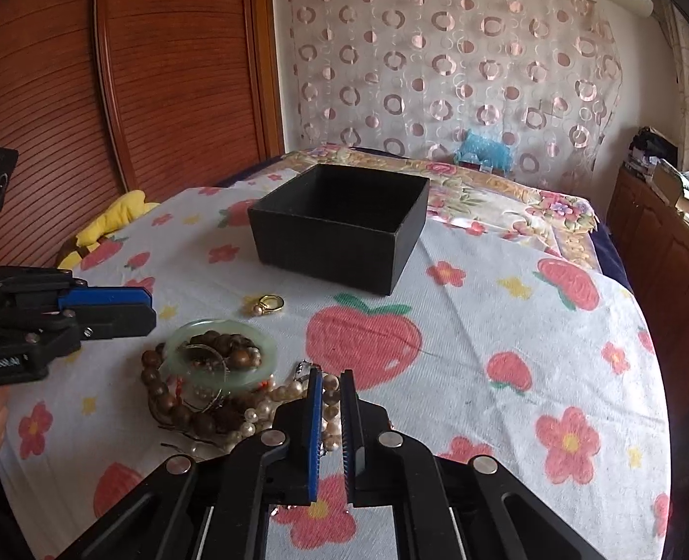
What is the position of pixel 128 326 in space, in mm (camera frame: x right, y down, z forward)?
(-111, 22, 127)

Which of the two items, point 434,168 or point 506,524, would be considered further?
point 434,168

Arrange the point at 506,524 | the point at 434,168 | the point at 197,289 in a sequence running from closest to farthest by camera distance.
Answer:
1. the point at 506,524
2. the point at 197,289
3. the point at 434,168

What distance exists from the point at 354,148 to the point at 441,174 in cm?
47.5

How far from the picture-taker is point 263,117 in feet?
4.131

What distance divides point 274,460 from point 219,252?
26.6cm

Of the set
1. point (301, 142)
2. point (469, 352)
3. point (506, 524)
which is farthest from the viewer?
point (301, 142)

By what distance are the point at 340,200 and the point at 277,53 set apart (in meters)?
2.263

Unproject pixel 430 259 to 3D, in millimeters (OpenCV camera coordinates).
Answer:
(80, -20, 275)

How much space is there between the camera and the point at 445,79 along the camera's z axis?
1.563m

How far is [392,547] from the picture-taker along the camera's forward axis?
99 millimetres

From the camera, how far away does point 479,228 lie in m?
0.875

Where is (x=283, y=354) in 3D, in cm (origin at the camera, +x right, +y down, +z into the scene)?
(-4.1, 4.9, 19.4)

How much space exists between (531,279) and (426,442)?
0.193 metres

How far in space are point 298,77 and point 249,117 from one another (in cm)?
107.4

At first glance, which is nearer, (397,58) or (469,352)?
(469,352)

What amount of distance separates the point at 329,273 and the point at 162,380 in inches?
5.91

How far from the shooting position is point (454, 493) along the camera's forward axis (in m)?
0.061

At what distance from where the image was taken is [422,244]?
29.5 centimetres

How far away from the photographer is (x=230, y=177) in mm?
1146

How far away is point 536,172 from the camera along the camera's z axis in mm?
1611

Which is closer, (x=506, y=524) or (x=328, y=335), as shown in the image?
(x=506, y=524)

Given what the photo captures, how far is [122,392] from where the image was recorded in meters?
0.164
